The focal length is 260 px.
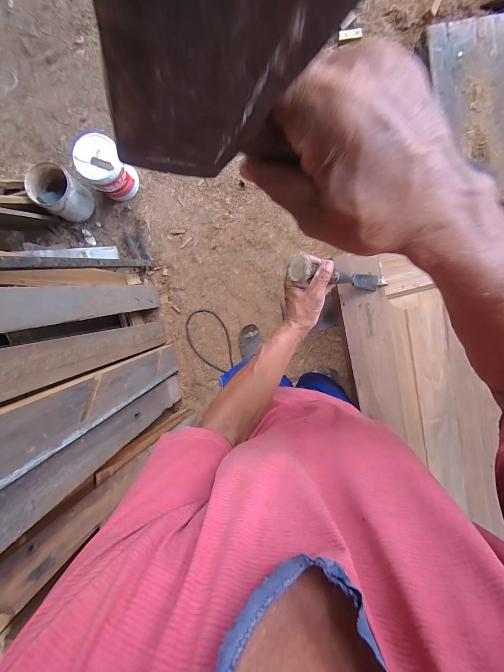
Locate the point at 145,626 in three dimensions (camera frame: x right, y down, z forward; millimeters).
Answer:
(-64, 175, 158)

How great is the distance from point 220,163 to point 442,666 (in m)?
0.287

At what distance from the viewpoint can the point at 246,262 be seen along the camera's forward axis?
128.6 centimetres

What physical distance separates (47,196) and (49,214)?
0.072m

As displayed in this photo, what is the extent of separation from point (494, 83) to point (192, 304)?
1.155 m

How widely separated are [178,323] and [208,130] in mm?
1217

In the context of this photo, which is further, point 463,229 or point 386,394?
point 386,394

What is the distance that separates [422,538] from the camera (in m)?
0.191

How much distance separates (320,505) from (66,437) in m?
0.662

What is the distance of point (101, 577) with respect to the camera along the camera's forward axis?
0.571 feet

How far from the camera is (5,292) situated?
603 mm

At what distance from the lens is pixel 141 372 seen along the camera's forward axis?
989mm

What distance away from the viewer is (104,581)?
0.172 meters

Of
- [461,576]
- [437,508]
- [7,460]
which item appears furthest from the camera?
[7,460]

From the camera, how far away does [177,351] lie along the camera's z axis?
1.306 metres

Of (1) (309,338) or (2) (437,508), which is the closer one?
(2) (437,508)

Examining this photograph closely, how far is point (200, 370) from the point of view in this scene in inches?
51.25

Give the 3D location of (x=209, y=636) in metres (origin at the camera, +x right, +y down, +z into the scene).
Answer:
(-0.024, 0.168, 0.148)

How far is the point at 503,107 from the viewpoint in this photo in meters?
0.572

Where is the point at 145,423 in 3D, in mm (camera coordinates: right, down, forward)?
(-409, 338, 1014)

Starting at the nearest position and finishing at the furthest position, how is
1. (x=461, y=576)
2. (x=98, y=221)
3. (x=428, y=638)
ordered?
(x=428, y=638)
(x=461, y=576)
(x=98, y=221)

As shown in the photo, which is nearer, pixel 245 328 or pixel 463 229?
pixel 463 229

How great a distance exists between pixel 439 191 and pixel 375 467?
0.241 m
